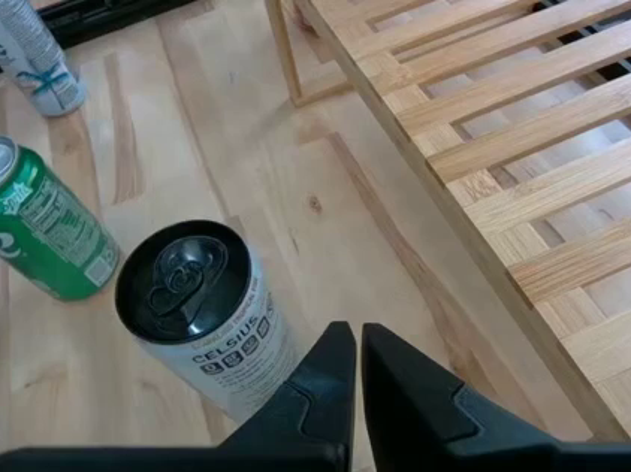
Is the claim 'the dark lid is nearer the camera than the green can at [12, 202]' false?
No.

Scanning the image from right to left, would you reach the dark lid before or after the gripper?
After.

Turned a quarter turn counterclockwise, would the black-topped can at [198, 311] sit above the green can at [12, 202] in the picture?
Yes.

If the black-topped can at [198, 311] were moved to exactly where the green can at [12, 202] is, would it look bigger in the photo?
No.

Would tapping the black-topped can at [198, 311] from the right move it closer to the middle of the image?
No.

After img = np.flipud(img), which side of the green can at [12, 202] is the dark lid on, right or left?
Right.

